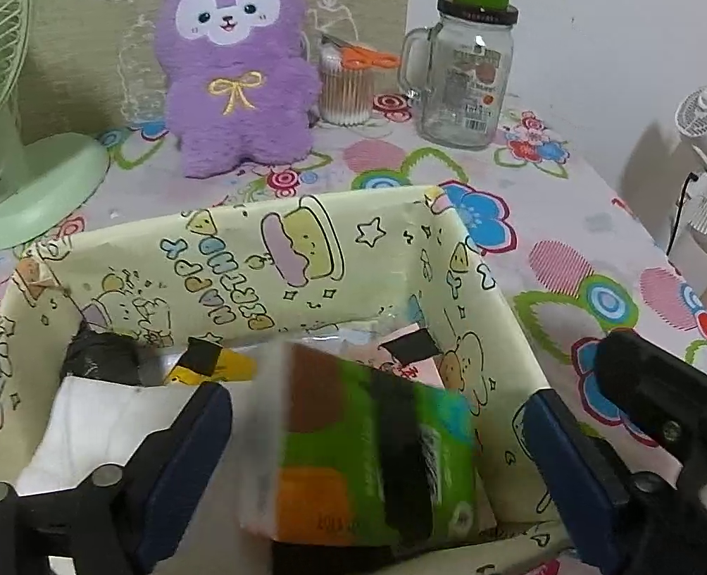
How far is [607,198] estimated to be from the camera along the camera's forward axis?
35.1 centimetres

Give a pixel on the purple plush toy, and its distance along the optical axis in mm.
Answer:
(236, 60), 304 mm

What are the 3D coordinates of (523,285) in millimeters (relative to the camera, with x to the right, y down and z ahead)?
(114, -1, 276)

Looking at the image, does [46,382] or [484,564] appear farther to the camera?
[46,382]

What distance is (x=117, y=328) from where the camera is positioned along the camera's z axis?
0.194 metres

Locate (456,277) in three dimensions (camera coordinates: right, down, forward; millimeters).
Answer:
(41, -4, 167)

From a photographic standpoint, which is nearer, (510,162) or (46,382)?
(46,382)

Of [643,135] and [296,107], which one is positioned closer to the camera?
[296,107]

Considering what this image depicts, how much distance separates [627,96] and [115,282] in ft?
2.298

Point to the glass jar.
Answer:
(465,82)

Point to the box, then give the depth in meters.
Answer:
[257, 273], 0.189 meters

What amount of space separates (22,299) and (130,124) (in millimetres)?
365

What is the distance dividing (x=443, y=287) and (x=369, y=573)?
4.58 inches

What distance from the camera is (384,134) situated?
1.316 feet

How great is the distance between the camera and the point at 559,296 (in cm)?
27.1

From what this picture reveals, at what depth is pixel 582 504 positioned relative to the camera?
0.229 feet

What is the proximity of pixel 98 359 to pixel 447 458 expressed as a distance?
0.446 feet

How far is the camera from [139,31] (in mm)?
353

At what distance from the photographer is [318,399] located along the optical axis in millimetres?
110

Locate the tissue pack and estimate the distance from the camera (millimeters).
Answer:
(370,456), 109 millimeters

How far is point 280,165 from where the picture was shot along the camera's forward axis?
36.2 centimetres
